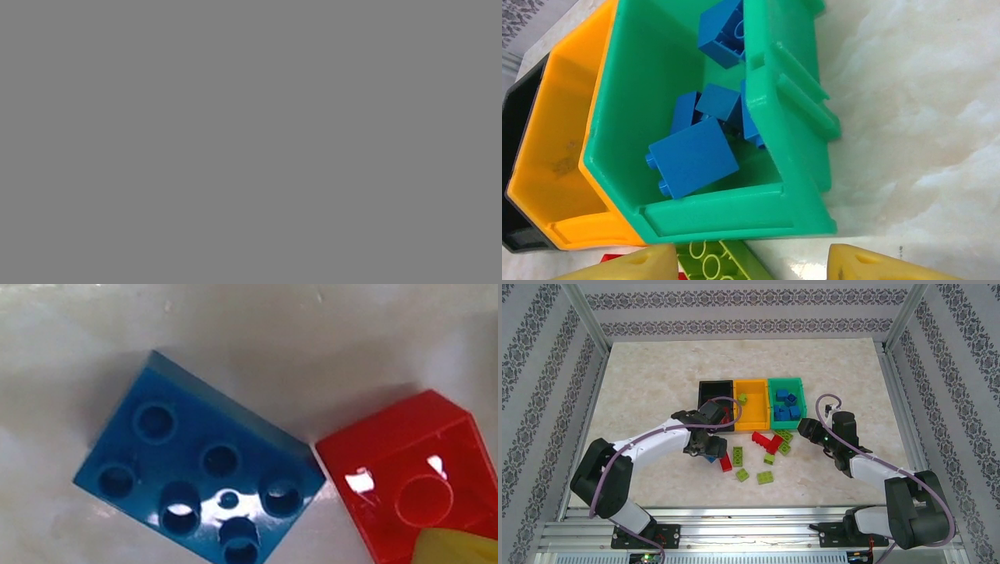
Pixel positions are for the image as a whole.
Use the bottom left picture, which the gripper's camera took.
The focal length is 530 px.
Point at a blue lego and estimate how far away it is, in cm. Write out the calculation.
Position in the image: (200, 464)
Endpoints: (112, 415), (291, 527)
Span in the image = √((291 − 112)² + (527 − 415)²) = 211 px
Actual span ≈ 4.7 cm
Distance = focal length × actual span ÷ span in the image = 530 × 4.7 ÷ 211 = 11.8 cm
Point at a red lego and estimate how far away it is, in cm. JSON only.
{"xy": [422, 484], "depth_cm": 11.6}
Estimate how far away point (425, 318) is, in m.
0.13
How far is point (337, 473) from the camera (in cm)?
12.0
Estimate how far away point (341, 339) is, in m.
0.13
